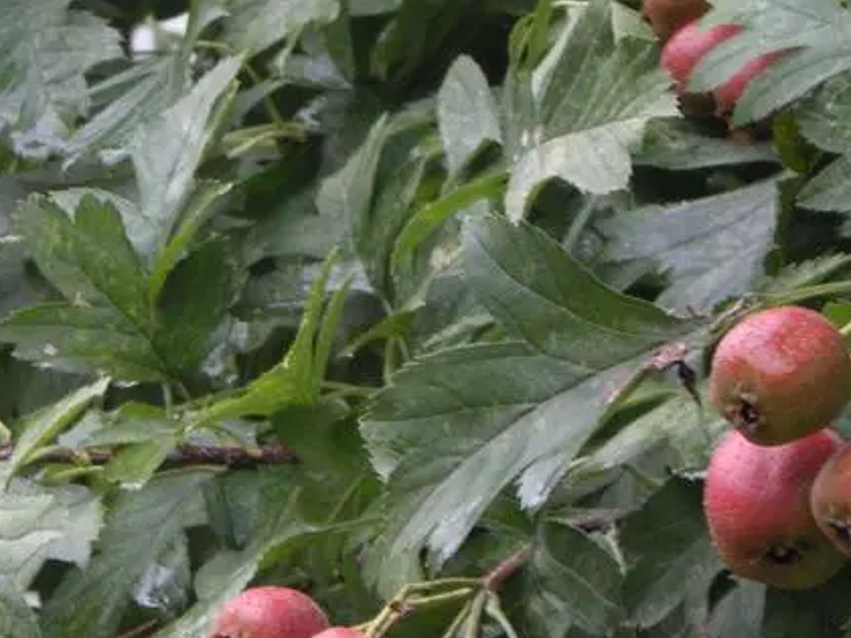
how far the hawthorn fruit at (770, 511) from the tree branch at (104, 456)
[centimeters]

10.8 centimeters

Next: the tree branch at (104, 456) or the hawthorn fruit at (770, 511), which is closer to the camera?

the hawthorn fruit

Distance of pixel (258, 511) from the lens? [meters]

0.406 meters

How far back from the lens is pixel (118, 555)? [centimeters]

40.9 centimeters

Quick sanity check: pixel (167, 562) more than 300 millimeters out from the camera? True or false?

true

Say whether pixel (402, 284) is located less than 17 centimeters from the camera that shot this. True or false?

false

